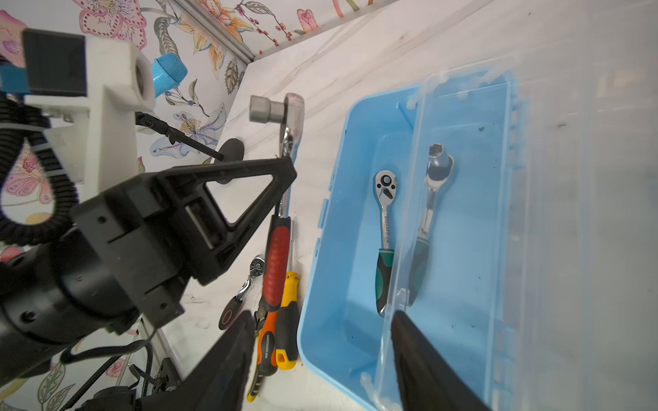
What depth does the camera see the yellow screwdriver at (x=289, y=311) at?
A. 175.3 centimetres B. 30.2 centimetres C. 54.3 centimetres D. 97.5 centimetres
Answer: B
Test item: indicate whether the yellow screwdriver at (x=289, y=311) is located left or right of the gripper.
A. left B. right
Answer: A
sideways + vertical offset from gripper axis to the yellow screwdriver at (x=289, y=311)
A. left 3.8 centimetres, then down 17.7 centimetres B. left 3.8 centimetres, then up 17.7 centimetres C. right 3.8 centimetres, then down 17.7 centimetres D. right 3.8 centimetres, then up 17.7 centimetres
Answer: A
